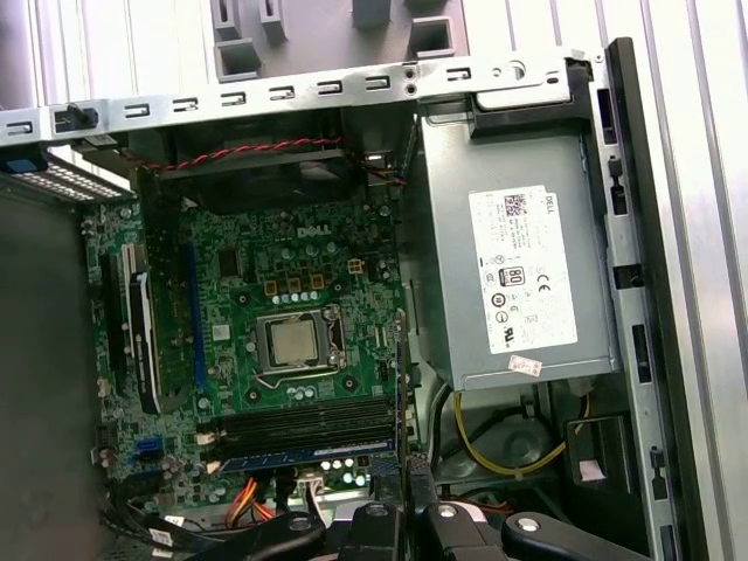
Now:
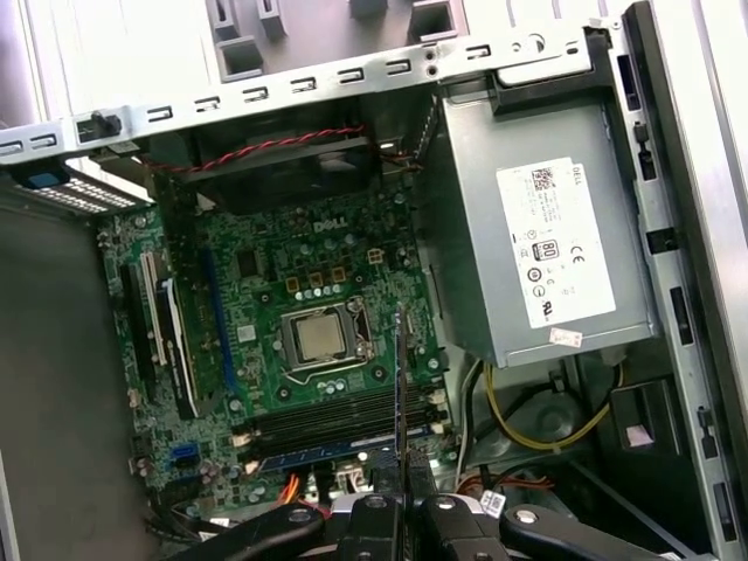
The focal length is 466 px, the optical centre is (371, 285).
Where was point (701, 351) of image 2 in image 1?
[659, 390]
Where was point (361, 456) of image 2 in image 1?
[324, 465]
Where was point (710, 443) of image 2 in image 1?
[660, 484]
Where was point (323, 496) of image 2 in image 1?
[280, 502]
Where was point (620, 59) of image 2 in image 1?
[599, 92]
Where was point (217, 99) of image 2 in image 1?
[195, 101]
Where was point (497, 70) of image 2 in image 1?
[476, 94]
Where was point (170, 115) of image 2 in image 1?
[147, 112]
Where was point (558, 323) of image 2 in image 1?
[518, 350]
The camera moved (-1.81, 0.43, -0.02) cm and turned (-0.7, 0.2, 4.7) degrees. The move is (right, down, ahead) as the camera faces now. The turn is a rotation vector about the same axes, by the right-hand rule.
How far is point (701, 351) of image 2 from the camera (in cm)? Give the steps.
Match in image 1: (659, 390)
Lens distortion: small
Corrected for the turn = (659, 390) rotated by (0.7, -0.2, -4.7) degrees = (663, 360)
Parallax in x = 663 − 701 = -38 px
Pixels from centre = 663 − 371 = 292 px
Depth = (focal length × move right − pixels from centre × move ahead) ÷ parallax = (466 × (-1.81) − 292 × (-0.02)) ÷ (-38) = (-843.46 − (-5.84)) ÷ (-38) = -837.62 ÷ (-38) = 22.0 cm
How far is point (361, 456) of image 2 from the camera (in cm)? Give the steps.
Match in image 1: (324, 465)
Lens distortion: small
Corrected for the turn = (324, 465) rotated by (0.7, -0.2, -4.7) degrees = (337, 462)
Parallax in x = 337 − 361 = -24 px
Pixels from centre = 337 − 371 = -34 px
Depth = (focal length × move right − pixels from centre × move ahead) ÷ parallax = (466 × (-1.81) − (-34) × (-0.02)) ÷ (-24) = (-843.46 − 0.68) ÷ (-24) = -844.14 ÷ (-24) = 35.2 cm
